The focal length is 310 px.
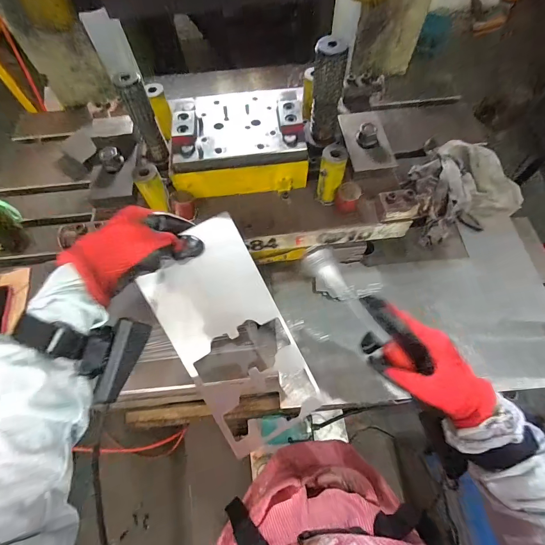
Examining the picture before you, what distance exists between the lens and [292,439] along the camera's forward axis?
1.169m

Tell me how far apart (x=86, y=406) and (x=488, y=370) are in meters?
0.641

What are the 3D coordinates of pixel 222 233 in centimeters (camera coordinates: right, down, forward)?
(-5.5, -4.3, 34.1)

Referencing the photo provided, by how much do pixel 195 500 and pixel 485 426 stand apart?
1.334m

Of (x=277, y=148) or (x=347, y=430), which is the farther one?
(x=347, y=430)

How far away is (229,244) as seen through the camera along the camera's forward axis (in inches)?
13.53

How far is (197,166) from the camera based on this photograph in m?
0.516

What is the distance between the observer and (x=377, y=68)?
885mm

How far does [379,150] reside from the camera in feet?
1.904

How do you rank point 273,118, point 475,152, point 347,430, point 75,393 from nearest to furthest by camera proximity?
point 75,393, point 273,118, point 475,152, point 347,430

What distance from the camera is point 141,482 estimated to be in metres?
1.331

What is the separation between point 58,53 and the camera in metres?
0.811

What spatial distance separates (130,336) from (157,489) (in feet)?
4.627

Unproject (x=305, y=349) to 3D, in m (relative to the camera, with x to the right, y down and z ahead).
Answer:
(0.061, 0.145, 0.583)

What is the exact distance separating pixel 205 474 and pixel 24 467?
50.81 inches

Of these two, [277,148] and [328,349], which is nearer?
[277,148]

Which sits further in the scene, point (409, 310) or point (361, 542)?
point (409, 310)

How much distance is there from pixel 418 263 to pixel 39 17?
69.0 centimetres

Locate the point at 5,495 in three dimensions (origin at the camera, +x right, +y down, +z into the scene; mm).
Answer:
(-183, 152, 212)

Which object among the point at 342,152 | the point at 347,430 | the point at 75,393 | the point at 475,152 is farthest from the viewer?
the point at 347,430

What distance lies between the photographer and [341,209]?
0.520 metres

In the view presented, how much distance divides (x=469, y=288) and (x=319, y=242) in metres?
0.347

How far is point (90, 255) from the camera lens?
0.253 metres
